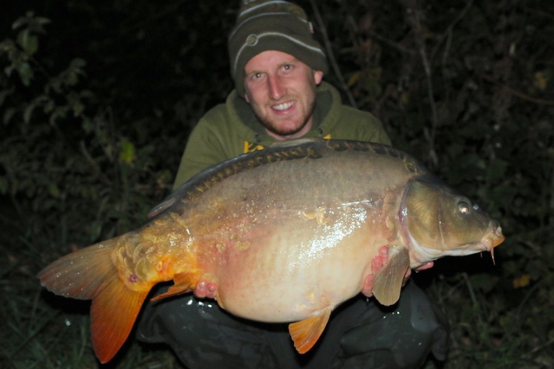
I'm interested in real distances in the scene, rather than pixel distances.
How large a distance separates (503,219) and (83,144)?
2155 millimetres

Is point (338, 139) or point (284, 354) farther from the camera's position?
point (284, 354)

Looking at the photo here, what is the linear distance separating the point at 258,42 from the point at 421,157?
1.27 metres

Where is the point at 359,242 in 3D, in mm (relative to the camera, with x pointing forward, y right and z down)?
(1890, 233, 164)

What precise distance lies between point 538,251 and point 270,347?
1363mm

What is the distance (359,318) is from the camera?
232 cm

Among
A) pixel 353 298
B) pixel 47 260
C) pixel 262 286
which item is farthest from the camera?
pixel 47 260

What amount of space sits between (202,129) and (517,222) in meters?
1.57

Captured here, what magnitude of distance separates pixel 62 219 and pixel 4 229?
3.00 feet

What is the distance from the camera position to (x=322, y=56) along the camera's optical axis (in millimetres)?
2591

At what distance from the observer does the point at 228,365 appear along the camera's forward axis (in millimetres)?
2301

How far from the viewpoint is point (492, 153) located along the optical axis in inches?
124

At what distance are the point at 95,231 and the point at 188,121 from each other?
0.94 metres

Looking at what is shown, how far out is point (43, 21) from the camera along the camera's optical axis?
10.1ft

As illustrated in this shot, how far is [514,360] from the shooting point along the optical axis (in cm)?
259

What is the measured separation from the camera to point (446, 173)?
10.4ft

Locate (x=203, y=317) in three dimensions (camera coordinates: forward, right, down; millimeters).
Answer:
(2276, -247, 448)

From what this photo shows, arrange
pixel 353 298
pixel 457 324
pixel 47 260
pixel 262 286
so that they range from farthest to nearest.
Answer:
pixel 47 260
pixel 457 324
pixel 353 298
pixel 262 286

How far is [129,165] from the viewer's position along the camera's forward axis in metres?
3.45

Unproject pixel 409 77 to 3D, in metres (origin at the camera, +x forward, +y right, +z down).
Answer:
(3.55, 0.70, -0.57)

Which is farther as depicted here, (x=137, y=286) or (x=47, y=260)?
(x=47, y=260)

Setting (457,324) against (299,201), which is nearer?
(299,201)

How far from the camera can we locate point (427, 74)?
136 inches
